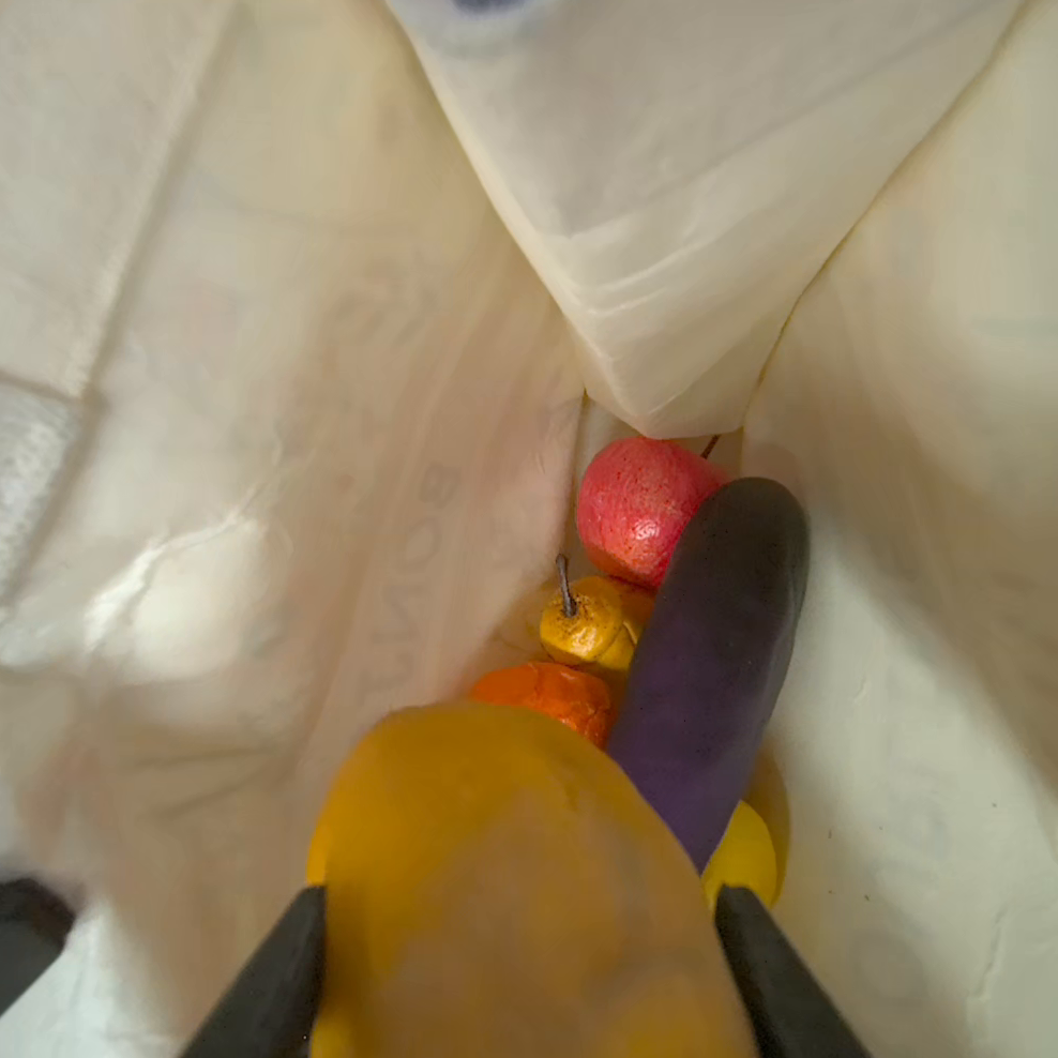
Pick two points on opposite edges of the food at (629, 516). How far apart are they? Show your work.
True size ≈ 5.2 cm
Endpoints: (598, 568), (674, 445)
Apparent size = √((674 - 598)² + (568 - 445)²) = 145 px
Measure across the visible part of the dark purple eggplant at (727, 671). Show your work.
True size ≈ 4.3 cm
Endpoints: (641, 642), (779, 689)
Apparent size = √((779 - 641)² + (689 - 642)²) = 146 px
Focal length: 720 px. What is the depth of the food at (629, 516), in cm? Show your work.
Depth = focal length × true size / apparent size = 720 × 5.2 / 145 = 25.8 cm
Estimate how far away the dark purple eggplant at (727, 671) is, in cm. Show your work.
Depth = focal length × true size / apparent size = 720 × 4.3 / 146 = 21.2 cm
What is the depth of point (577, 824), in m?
0.083
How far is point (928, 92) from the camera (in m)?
0.072
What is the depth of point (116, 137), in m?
0.083
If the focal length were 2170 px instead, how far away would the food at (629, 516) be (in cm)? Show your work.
Depth = focal length × true size / apparent size = 2170 × 5.2 / 145 = 77.8 cm
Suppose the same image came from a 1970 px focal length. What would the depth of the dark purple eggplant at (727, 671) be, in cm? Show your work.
Depth = focal length × true size / apparent size = 1970 × 4.3 / 146 = 58.0 cm
